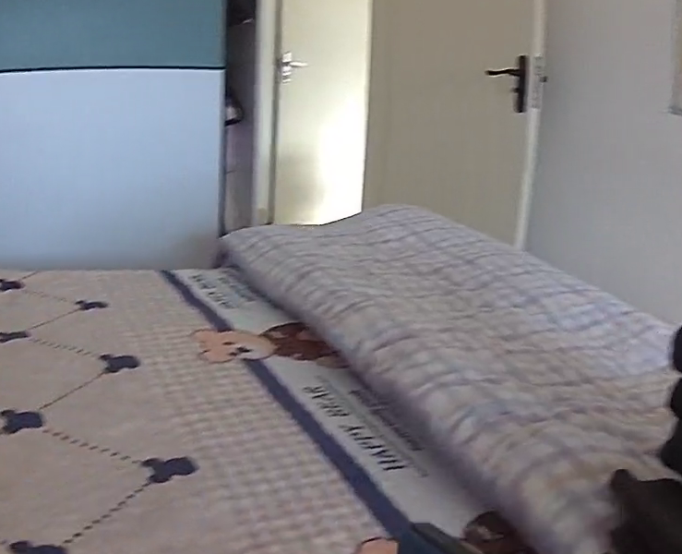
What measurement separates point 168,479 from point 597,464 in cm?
43.9

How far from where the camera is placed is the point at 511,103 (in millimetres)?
2143

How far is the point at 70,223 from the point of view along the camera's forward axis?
68.63 inches

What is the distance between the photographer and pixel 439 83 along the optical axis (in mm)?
2443

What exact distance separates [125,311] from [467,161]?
5.026 feet

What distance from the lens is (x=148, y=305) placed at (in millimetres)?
1204

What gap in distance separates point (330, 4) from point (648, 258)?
2.413 m

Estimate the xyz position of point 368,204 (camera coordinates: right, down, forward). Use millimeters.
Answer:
(123, -309, 2951)

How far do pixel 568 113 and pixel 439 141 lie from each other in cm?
55.2

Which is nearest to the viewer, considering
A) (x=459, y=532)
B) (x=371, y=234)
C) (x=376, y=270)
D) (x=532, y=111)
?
(x=459, y=532)

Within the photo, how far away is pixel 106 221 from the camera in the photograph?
5.872ft

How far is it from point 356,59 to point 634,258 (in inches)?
92.67

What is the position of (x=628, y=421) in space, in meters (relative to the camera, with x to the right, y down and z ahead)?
(0.337, 0.151, 0.733)

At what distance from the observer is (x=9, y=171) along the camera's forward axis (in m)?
1.636

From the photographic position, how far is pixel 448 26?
2358 millimetres

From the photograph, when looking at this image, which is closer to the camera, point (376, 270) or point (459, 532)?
point (459, 532)

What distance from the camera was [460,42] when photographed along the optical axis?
2.320 meters

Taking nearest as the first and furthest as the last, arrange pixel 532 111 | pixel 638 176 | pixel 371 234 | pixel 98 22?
pixel 371 234, pixel 98 22, pixel 638 176, pixel 532 111

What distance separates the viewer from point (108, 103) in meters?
1.713

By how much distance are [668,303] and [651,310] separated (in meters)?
0.067

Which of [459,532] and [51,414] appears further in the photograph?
[51,414]

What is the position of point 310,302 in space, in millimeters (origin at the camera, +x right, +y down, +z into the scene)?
(-48, 40, 1092)

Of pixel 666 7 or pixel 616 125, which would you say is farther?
pixel 616 125
